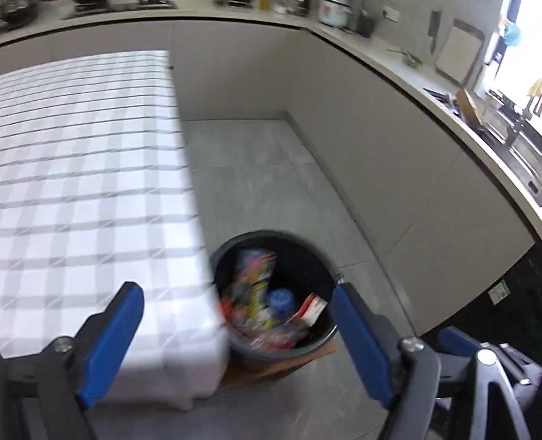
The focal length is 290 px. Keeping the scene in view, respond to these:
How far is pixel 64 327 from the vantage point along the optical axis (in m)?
0.191

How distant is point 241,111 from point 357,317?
2.121 m

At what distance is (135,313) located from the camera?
0.351ft

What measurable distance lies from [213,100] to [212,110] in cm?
8.2

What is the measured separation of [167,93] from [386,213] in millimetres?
1199

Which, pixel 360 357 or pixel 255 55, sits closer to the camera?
pixel 360 357

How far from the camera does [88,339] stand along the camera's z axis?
0.075 m

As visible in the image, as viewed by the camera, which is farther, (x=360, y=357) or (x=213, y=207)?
(x=213, y=207)

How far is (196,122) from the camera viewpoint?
6.300 feet

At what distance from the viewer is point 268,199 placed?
1577mm

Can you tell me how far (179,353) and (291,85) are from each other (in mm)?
2054

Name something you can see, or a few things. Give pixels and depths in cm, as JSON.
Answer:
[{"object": "checked table", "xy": [32, 190], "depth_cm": 26.9}]

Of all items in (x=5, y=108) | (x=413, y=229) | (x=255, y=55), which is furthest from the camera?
(x=255, y=55)

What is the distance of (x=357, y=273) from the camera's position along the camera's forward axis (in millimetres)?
1387

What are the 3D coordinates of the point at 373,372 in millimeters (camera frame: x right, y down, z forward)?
(37, 52, 84)

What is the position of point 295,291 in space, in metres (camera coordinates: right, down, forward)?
(0.061, 0.169, 0.665)

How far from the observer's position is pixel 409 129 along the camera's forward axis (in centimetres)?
112.4

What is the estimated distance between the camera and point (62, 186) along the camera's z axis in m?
0.287
